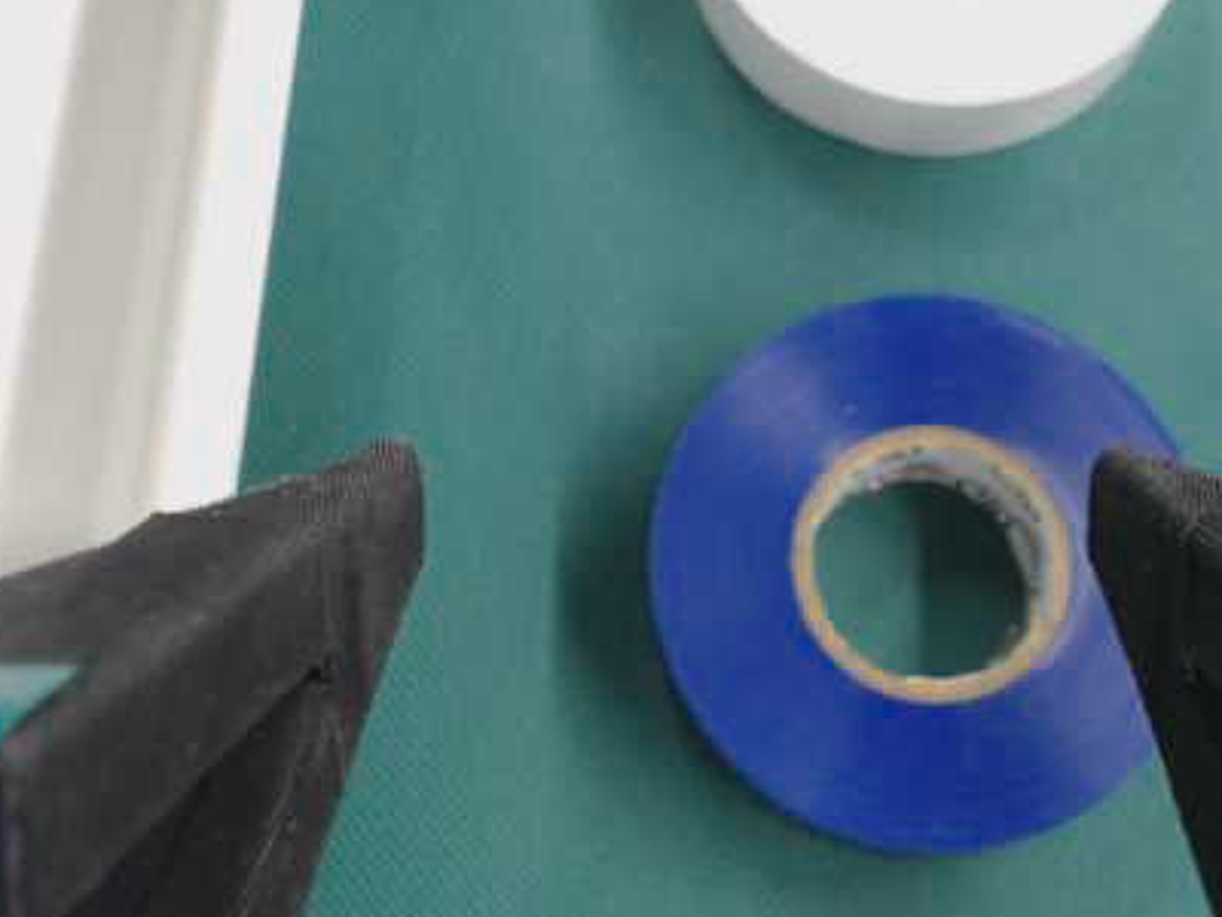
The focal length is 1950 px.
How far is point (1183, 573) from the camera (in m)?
0.14
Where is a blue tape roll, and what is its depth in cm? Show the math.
Position in the image: (957, 392)
Edges: (884, 847), (928, 298)
Size in pixels = sqrt((928 - 884)^2 + (847 - 298)^2) = 551 px
Physical size: about 7.4 cm
Depth = focal length * physical size / size in pixels = 1950 * 7.4 / 551 = 26.2 cm
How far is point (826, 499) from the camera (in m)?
0.26
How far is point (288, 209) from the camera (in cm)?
28.4
